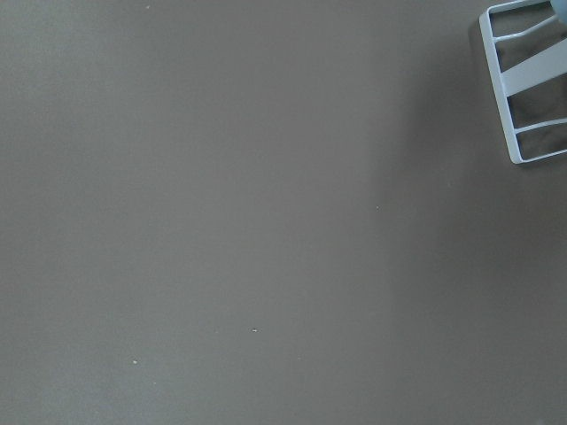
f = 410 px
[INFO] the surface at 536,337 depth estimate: 14.1 in.
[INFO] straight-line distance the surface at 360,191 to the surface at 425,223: 2.5 in.
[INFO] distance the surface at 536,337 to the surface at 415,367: 4.3 in.
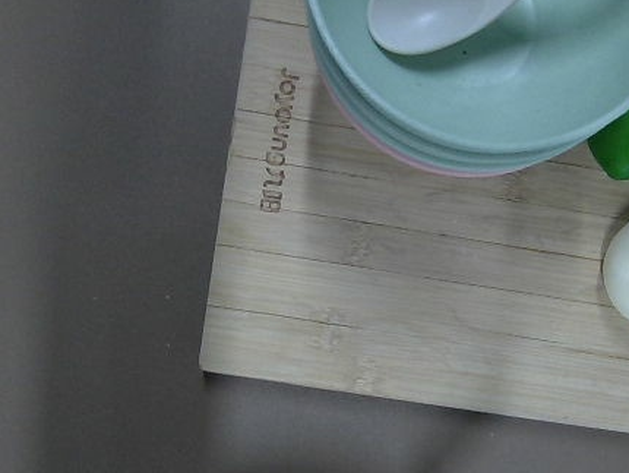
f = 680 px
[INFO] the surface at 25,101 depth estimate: 14.1 in.
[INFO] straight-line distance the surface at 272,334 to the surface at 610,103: 7.5 in.
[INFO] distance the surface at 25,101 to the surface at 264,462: 8.7 in.
